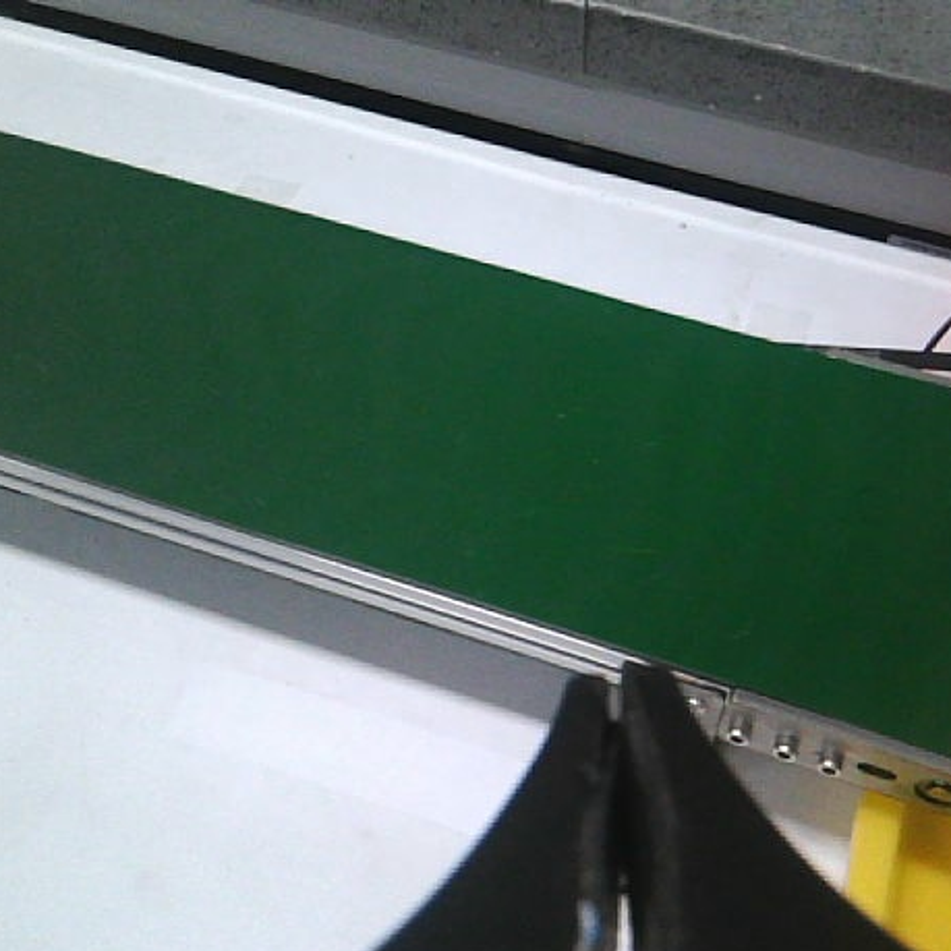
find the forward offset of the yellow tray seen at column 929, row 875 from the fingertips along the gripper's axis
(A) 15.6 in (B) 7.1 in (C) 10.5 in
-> B
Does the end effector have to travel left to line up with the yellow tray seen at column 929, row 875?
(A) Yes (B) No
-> B
